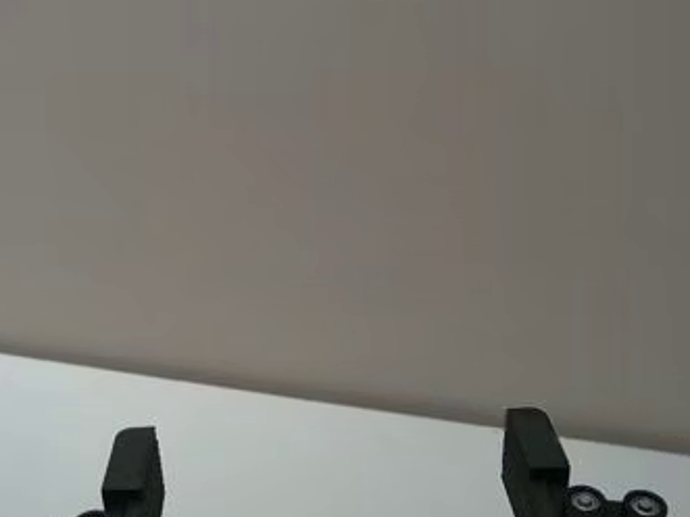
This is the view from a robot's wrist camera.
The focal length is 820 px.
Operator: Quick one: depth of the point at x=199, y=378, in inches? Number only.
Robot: 19.6
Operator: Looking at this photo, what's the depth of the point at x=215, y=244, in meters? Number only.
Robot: 0.463
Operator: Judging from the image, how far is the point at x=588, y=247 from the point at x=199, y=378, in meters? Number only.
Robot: 0.239
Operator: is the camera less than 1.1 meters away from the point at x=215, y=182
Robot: yep
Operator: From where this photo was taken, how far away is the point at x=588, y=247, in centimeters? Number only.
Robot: 44.1
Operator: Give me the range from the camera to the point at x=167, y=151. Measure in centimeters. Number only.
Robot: 44.2
